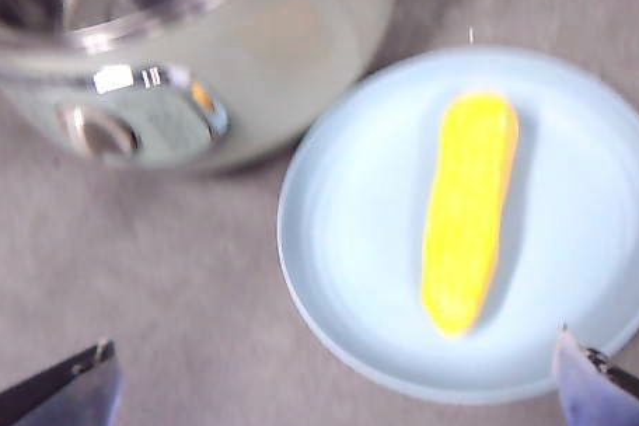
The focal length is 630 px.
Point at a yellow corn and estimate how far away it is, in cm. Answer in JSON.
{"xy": [479, 126], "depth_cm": 32.6}
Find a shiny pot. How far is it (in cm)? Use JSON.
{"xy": [159, 34], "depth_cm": 27.9}
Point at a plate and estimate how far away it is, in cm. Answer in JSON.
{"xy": [589, 230], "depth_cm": 32.9}
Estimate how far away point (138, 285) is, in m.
0.38
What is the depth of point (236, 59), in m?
0.30
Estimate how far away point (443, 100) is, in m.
0.37
